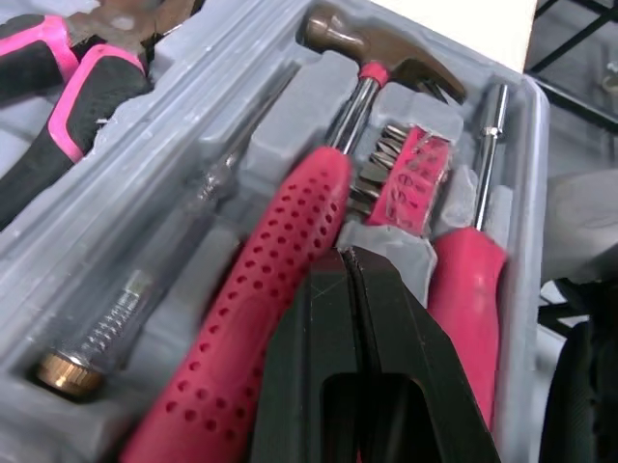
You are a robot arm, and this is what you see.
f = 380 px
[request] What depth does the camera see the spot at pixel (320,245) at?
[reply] roughly 10.9 centimeters
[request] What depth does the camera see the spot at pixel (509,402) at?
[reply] roughly 9.9 centimeters
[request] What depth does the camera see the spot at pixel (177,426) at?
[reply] roughly 7.7 centimeters
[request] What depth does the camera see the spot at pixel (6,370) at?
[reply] roughly 7.9 centimeters
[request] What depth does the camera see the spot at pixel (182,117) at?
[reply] roughly 12.0 centimeters
